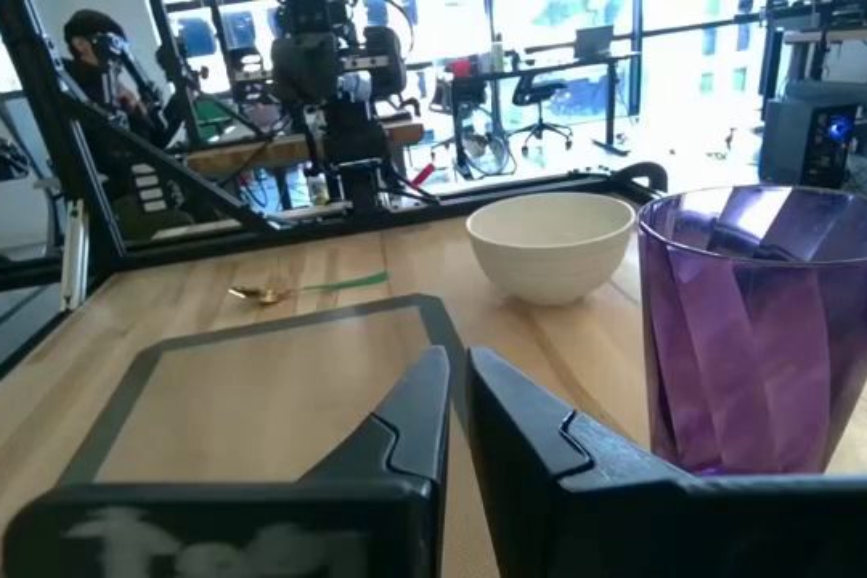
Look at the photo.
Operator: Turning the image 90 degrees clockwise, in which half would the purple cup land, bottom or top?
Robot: Bottom.
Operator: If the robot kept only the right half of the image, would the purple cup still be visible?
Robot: Yes.
